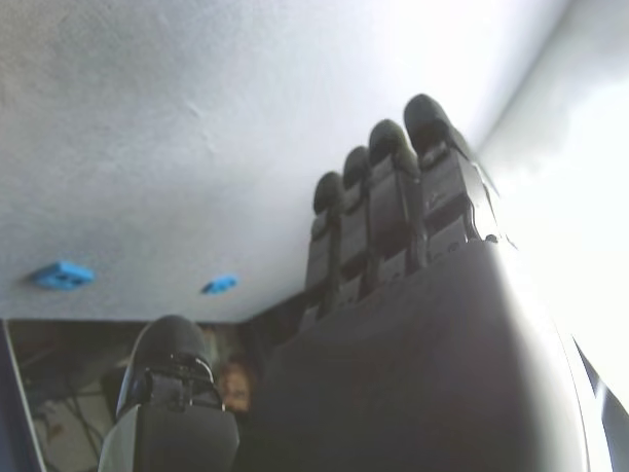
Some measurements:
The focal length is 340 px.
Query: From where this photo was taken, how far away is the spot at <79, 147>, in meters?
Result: around 0.205 m
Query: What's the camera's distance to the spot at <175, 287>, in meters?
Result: around 0.476 m
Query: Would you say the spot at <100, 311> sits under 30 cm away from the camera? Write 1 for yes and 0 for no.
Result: 0
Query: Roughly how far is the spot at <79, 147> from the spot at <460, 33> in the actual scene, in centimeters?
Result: around 28.3 cm
